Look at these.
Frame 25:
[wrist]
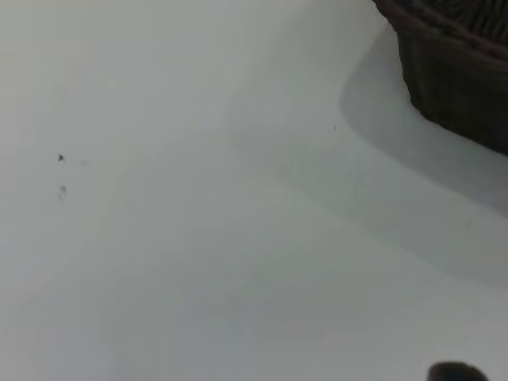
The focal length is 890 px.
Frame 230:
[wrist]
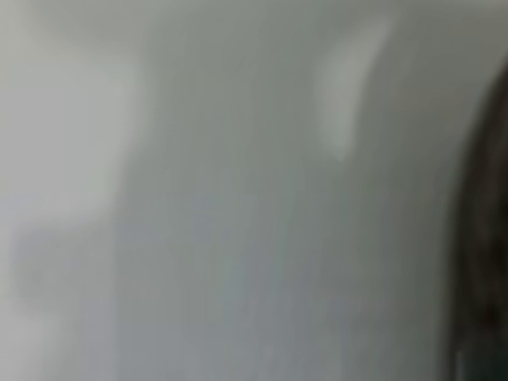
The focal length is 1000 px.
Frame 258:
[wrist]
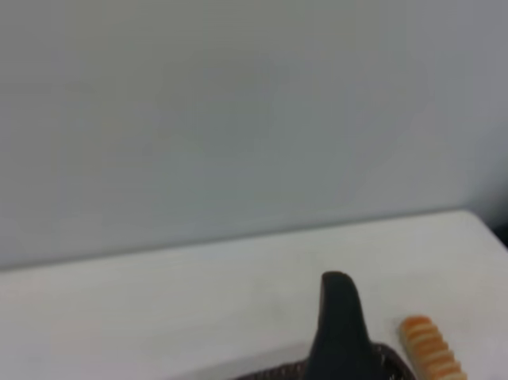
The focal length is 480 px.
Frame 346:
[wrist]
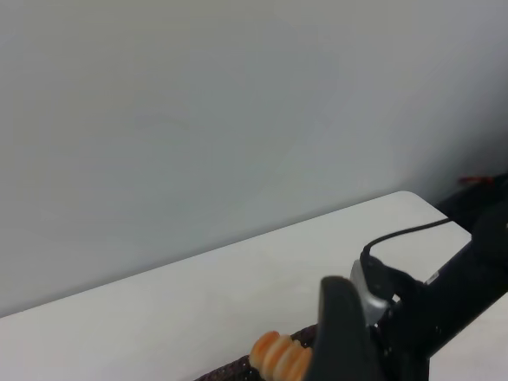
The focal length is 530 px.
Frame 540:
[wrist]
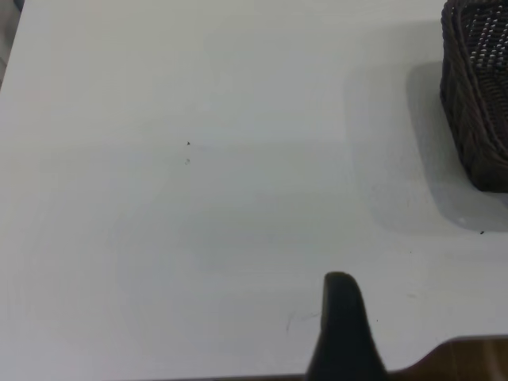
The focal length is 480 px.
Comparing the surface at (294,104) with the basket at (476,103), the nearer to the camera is the basket at (476,103).
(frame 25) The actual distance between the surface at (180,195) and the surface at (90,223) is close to 0.049 m.
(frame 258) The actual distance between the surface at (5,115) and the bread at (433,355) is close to 0.578 m.
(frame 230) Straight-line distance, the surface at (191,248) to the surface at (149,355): 0.035 m.
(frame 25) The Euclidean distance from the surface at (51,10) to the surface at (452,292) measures 0.293 m.
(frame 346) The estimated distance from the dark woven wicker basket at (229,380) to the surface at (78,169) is 0.314 m.
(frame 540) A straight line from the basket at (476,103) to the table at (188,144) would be 0.272 m long.
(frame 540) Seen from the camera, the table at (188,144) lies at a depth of 0.504 m.
